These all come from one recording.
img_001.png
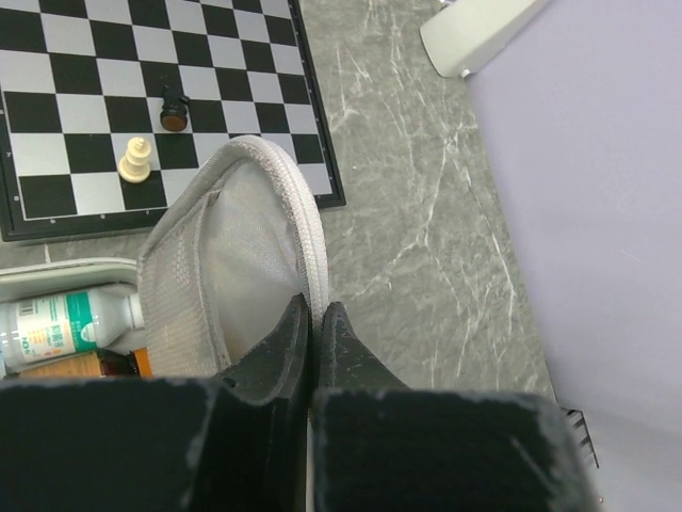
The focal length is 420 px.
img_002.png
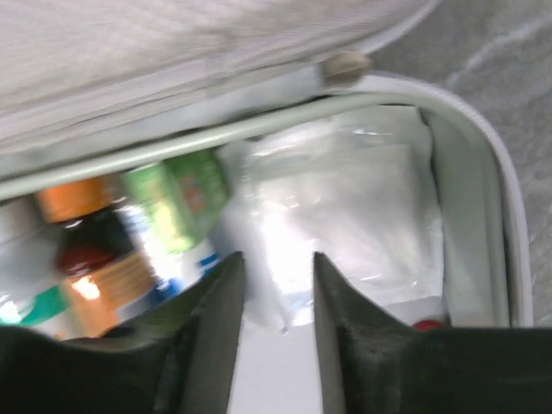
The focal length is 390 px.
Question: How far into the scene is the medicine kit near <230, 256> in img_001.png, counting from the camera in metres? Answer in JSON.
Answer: {"result_m": 0.194}

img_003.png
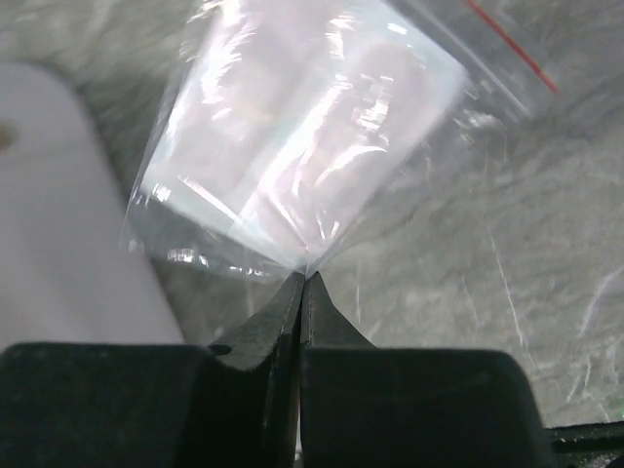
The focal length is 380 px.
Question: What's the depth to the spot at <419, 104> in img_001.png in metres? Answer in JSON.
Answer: {"result_m": 0.607}

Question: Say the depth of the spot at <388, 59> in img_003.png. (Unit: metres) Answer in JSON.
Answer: {"result_m": 0.183}

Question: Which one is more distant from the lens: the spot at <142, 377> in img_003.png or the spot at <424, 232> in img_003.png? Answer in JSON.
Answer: {"result": "spot at <424, 232> in img_003.png"}

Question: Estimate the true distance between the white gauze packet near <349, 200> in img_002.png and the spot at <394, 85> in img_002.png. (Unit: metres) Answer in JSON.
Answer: {"result_m": 0.093}

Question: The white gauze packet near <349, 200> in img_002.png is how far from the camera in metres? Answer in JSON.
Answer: {"result_m": 0.196}

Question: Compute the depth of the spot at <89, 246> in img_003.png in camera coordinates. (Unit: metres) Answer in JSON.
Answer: {"result_m": 0.216}

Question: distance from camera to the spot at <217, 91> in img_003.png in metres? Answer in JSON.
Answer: {"result_m": 0.197}

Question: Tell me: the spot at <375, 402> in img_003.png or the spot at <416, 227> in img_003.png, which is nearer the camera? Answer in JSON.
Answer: {"result": "spot at <375, 402> in img_003.png"}

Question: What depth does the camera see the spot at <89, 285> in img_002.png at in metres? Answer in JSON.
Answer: {"result_m": 0.181}

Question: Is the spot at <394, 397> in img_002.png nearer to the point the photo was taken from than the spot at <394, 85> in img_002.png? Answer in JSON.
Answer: {"result": true}

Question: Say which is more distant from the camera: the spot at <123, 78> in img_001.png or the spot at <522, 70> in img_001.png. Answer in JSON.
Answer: {"result": "spot at <522, 70> in img_001.png"}

